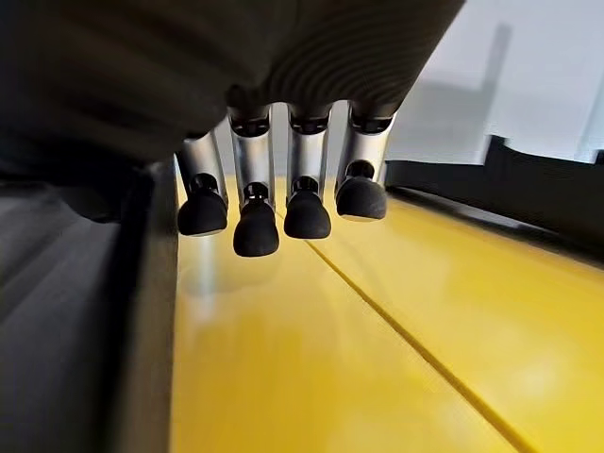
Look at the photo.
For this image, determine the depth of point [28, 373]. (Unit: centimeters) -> ~7 centimeters
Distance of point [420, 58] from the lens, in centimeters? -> ~7 centimeters
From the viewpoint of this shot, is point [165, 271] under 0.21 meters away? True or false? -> True
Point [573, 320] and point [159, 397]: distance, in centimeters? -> ~20 centimeters
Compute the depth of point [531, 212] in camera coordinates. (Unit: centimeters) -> ~28 centimeters
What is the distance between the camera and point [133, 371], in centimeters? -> ~8 centimeters
